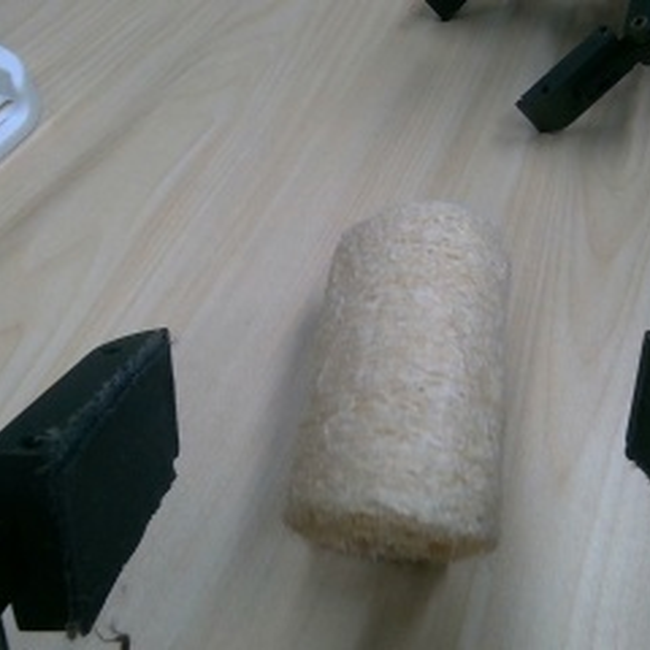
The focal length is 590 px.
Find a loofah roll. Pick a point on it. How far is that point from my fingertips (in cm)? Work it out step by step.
Where the fingertips would meet: pixel (402, 364), depth ≈ 11.4 cm
Loofah roll: pixel (394, 488), depth ≈ 10.9 cm
Ahead = object depth − fingertip depth = 10.9 − 11.4 = -0.5 cm
Right of the fingertips ≈ -0.2 cm
Down from the fingertips ≈ 2.3 cm
Distance = √(ahead² + right² + down²) = √((-0.5)² + (-0.2)² + 2.3²) = 2.4 cm
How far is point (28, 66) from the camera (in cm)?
26.2
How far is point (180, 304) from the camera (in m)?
0.190
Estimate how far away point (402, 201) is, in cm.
21.8
